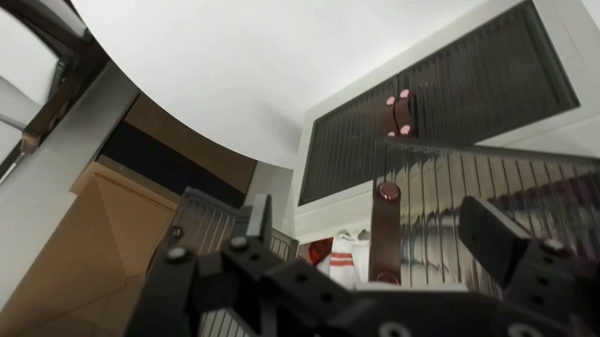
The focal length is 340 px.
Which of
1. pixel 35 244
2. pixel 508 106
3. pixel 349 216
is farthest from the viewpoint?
pixel 35 244

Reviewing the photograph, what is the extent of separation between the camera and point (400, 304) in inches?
3.54

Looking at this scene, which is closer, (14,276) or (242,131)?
(242,131)

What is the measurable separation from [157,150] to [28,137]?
0.377m

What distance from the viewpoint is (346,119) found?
61.7cm

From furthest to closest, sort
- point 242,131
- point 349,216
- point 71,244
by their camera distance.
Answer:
point 71,244 > point 242,131 > point 349,216

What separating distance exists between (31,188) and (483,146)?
155.2cm

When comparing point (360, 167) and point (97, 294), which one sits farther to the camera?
point (97, 294)

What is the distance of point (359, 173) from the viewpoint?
0.519 meters

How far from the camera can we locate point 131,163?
1.205 metres

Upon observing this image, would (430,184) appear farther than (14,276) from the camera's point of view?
No

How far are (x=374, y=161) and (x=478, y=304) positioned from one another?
16.74 inches

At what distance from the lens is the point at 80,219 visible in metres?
1.127

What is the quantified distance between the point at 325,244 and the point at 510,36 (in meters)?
0.392

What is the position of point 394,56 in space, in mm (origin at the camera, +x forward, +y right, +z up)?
(596, 162, 195)

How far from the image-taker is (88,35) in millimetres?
1152

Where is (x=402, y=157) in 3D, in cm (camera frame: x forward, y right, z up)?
(45.9, 13.6, 1.6)

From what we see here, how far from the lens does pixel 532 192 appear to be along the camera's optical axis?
33.0cm

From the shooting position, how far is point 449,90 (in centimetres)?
46.8

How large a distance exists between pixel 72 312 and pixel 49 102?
0.648 metres

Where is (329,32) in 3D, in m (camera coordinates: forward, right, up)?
(0.595, 0.049, 0.236)

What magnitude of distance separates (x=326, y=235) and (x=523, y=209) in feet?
0.846

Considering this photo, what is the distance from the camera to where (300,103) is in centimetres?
74.4
